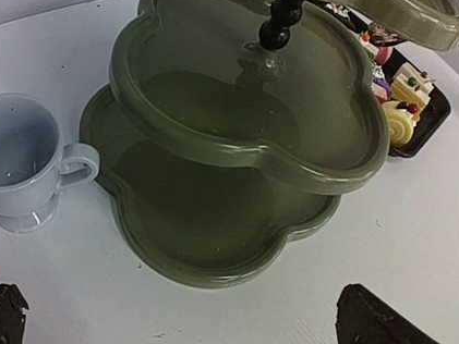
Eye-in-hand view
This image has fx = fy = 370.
On which side, left or right, of the fingers is the white cup?
=> left
How far must the end effector move forward until its tips are level with the white cup? (Unit: cm) No need to be exact.
=> 19
